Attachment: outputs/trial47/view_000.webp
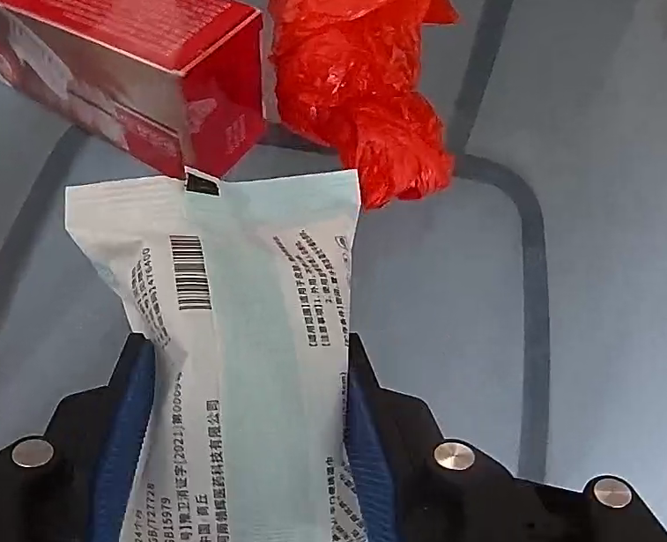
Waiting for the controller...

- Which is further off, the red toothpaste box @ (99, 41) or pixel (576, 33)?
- Pixel (576, 33).
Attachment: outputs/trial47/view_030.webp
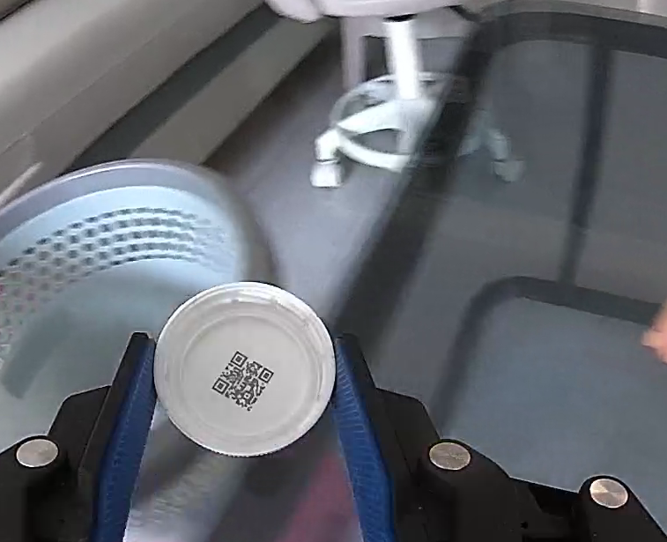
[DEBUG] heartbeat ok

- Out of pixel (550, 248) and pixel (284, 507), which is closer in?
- Pixel (284, 507).
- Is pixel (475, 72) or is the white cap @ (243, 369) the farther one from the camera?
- Pixel (475, 72).
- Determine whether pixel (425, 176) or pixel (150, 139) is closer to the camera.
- Pixel (425, 176).
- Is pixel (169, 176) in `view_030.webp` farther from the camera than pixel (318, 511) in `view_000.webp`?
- Yep.
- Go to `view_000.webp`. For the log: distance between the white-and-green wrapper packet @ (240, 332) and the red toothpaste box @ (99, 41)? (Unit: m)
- 0.089 m.
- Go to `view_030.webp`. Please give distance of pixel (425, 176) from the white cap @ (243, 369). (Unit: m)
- 0.249 m.
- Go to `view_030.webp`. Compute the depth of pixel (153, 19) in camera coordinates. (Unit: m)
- 0.678 m.
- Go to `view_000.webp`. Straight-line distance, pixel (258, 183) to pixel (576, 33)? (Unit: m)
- 0.229 m.
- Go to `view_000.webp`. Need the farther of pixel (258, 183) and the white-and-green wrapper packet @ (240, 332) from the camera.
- Pixel (258, 183).
